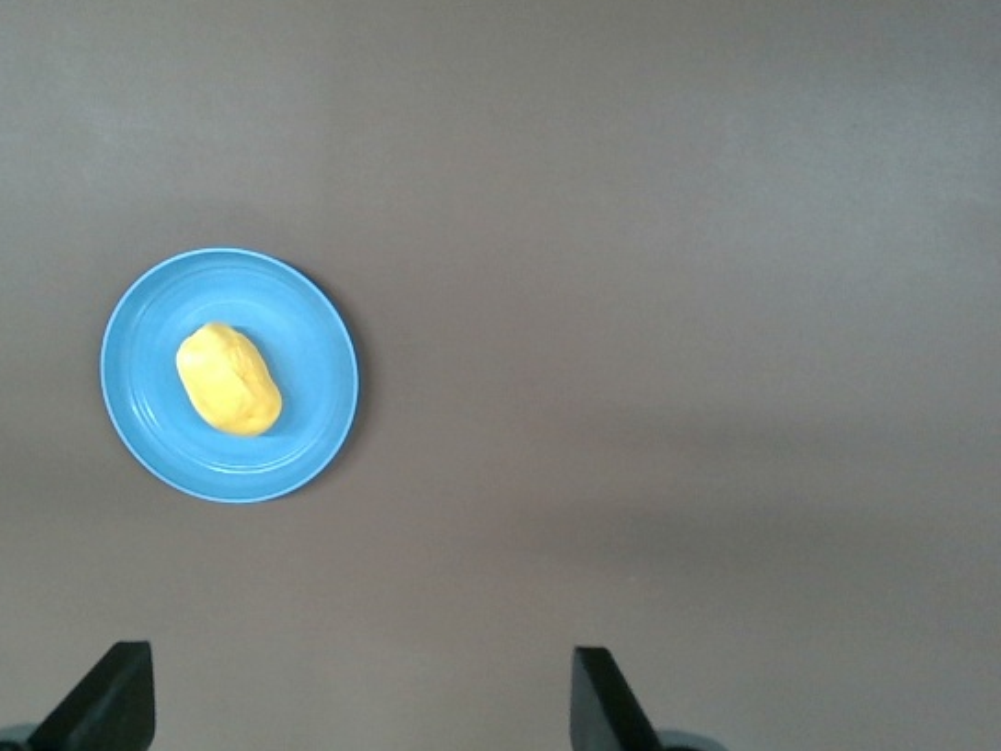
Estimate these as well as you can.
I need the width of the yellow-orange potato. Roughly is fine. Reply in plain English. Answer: In reality, the yellow-orange potato is 6 centimetres wide.
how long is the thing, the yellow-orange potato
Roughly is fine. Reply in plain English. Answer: In real life, the yellow-orange potato is about 9 centimetres long.
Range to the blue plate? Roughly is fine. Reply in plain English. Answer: Seen from the camera, the blue plate lies at a depth of 55 centimetres.
